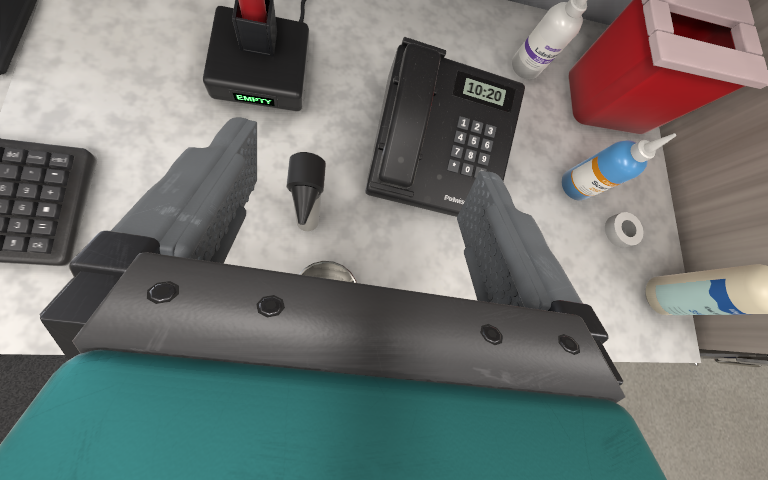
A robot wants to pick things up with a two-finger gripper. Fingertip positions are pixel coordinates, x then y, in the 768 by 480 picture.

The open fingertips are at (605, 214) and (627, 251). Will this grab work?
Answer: Yes

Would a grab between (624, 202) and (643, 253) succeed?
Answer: No

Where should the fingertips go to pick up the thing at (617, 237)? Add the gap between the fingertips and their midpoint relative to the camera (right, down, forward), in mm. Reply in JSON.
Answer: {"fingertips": [[611, 209], [629, 252]], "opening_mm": 74, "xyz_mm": [379, -15, 540]}

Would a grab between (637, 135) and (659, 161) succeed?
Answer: Yes

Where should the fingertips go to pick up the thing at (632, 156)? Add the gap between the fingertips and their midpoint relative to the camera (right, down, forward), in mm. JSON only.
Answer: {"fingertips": [[634, 130], [657, 168]], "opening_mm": 55, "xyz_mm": [328, -113, 422]}

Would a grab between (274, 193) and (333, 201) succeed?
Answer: Yes

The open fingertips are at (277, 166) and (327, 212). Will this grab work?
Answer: Yes

